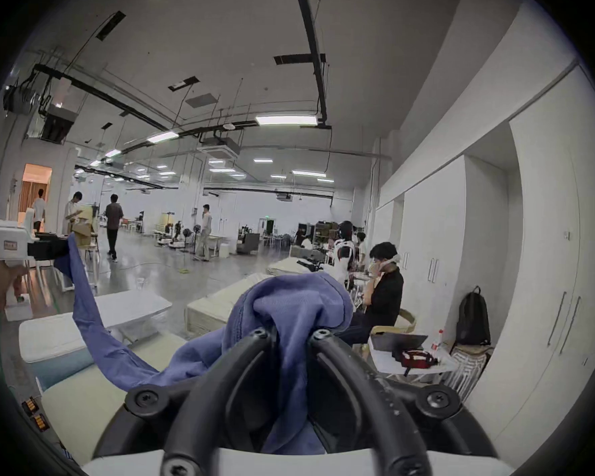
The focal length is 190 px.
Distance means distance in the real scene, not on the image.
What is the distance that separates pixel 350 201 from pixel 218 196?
5.971 metres

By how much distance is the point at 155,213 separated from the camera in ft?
23.419

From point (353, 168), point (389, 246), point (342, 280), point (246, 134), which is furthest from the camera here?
point (353, 168)

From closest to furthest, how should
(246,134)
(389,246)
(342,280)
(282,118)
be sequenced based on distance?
(389,246) < (342,280) < (282,118) < (246,134)

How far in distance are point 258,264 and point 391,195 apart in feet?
15.422

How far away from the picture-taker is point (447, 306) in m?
1.335

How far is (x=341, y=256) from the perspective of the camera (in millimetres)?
2262

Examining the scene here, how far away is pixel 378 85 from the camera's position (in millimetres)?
3507

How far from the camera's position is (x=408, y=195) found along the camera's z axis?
2816 mm

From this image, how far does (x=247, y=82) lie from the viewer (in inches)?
156.09

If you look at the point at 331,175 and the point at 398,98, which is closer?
the point at 398,98

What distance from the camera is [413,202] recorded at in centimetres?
260.0

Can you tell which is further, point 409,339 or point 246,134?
point 246,134

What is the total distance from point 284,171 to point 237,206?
8.697 ft

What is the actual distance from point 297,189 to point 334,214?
1983 millimetres

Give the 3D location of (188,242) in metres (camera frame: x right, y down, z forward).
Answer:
(-4.421, 0.167, 6.945)

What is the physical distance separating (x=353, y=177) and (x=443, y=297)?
7332 mm

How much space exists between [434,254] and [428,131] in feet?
10.283

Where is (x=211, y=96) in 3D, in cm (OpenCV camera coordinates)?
(-269.0, -443.1, 447.9)

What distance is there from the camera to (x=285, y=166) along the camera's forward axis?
26.458 feet

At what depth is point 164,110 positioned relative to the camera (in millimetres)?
4797

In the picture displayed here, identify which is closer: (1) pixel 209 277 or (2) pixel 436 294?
(2) pixel 436 294

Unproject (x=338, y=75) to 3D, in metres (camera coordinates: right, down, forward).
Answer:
(0.998, -3.992, 3.482)
